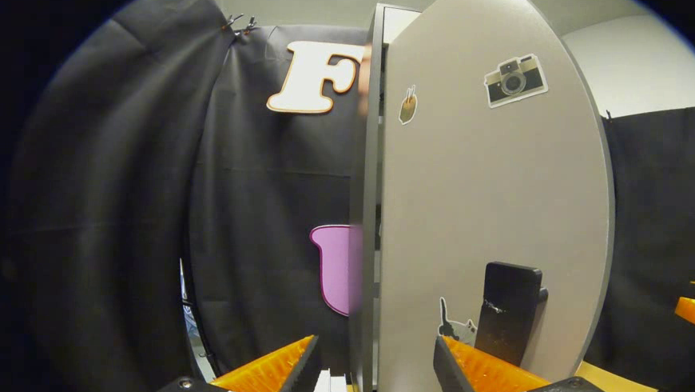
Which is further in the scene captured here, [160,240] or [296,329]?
[296,329]

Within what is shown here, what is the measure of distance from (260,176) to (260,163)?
0.124 ft

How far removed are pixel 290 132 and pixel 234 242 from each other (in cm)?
34.9

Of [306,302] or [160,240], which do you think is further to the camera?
[306,302]

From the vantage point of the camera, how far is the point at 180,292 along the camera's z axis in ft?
1.524

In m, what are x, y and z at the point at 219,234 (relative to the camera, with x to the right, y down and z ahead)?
(-0.330, 0.100, 0.588)

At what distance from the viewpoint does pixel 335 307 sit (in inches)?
24.46

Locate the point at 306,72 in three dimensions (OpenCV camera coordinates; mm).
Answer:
(-127, -401, 646)

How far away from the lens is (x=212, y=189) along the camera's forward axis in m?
0.592

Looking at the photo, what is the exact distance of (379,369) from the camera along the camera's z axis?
0.267 metres

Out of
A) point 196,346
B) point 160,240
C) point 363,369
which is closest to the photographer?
point 363,369

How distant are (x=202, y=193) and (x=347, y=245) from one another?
404 millimetres

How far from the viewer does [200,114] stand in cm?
56.0

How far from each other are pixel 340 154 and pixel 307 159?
0.086 metres

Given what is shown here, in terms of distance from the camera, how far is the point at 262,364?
8.7cm

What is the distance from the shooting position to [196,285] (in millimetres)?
533

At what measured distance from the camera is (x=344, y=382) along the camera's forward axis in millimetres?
369

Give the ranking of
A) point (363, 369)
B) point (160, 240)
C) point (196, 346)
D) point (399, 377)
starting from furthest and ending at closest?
point (196, 346) → point (160, 240) → point (363, 369) → point (399, 377)

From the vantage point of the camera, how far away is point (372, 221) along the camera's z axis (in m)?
0.299

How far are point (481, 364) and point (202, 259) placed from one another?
645 millimetres

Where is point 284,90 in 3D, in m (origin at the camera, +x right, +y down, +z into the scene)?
(-0.178, -0.329, 0.635)

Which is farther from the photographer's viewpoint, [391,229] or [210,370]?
[210,370]

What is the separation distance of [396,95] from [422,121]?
0.084 meters
